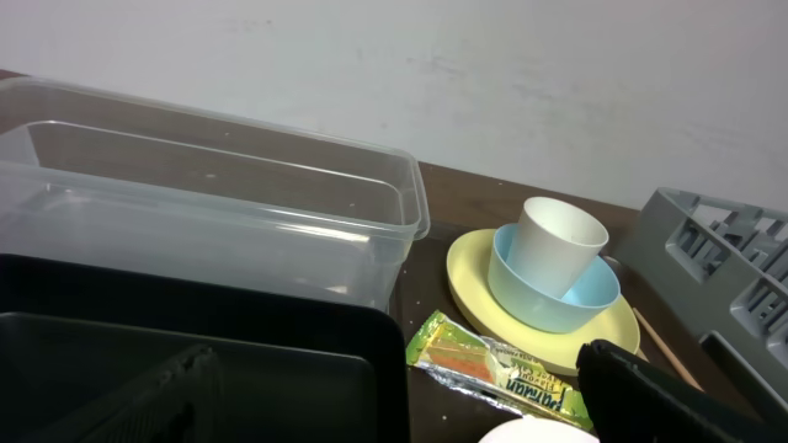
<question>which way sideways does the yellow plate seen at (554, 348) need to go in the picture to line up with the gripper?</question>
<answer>Left.</answer>
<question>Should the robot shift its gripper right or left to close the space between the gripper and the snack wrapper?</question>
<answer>Right.</answer>
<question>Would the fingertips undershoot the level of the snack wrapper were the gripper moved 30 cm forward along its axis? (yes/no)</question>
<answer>No.</answer>
